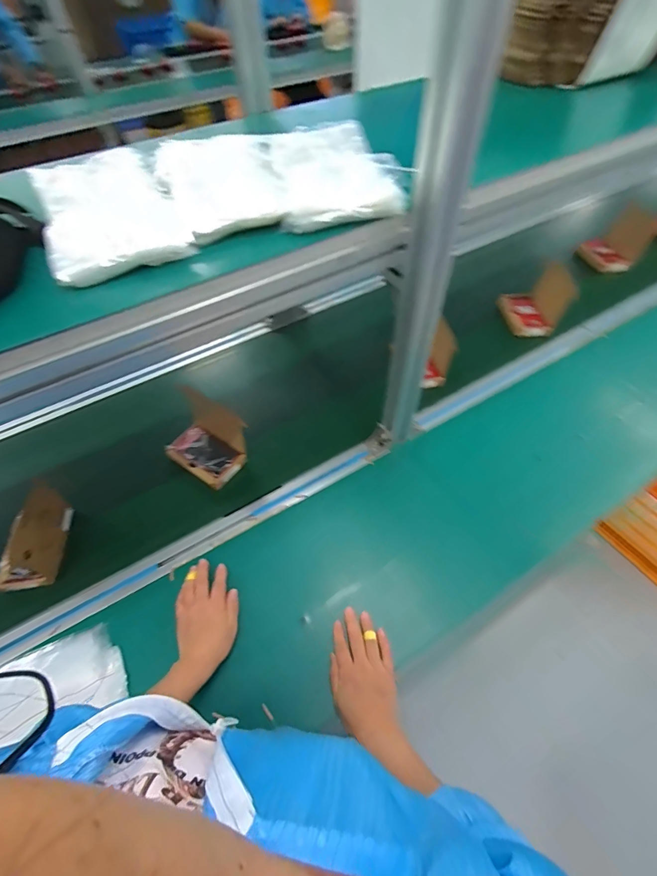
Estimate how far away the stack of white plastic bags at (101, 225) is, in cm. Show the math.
Opposite edges: (47, 262), (189, 227)
True size ≈ 14.7 cm
Apparent size = √((189 − 47)² + (262 − 227)²) = 146 px
Focal length ≈ 390 px
Depth = focal length × true size / apparent size = 390 × 14.7 / 146 = 39.3 cm
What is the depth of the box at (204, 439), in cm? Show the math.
Opposite edges: (183, 386), (219, 489)
True size ≈ 20.9 cm
Apparent size = √((219 − 183)² + (489 − 386)²) = 109 px
Depth = focal length × true size / apparent size = 390 × 20.9 / 109 = 74.8 cm
